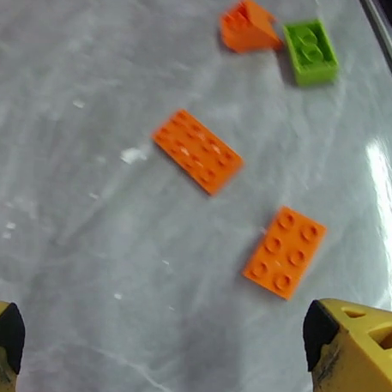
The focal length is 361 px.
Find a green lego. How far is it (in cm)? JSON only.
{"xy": [310, 52], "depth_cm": 24.2}
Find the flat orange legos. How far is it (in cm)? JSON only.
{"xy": [198, 151], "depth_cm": 24.6}
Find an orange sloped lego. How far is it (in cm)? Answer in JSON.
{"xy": [248, 27], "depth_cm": 25.9}
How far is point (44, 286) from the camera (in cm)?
24.7
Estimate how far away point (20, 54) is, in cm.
37.1
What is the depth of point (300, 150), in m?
0.234
